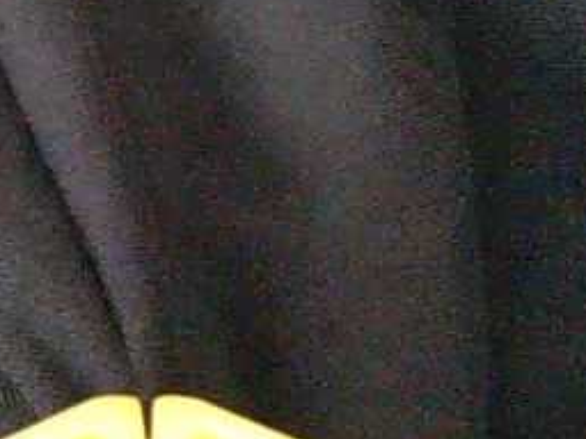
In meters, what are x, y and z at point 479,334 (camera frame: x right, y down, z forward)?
(0.024, 0.015, 0.124)

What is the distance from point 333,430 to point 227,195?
3.4 cm

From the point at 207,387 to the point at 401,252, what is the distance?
30mm

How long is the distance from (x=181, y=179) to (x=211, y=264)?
0.013m

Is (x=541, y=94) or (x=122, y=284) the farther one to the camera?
(x=541, y=94)

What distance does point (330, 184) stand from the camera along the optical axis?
0.121 m

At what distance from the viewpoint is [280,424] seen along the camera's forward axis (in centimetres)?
11.8

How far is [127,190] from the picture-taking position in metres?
0.112

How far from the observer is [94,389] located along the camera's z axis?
0.342ft

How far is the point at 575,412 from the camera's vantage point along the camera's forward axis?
138 mm

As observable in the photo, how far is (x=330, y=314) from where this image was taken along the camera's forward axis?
0.395 ft

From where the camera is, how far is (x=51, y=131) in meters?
0.113

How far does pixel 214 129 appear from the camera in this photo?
0.128 meters

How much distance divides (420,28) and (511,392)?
0.054 m

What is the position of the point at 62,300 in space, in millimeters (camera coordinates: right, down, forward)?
(-27, 10, 106)

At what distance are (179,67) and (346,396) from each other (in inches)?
2.02

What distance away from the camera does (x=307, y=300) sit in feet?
0.398

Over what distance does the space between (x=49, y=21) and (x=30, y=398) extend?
49mm

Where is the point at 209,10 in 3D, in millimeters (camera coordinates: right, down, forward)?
(-12, -31, 128)
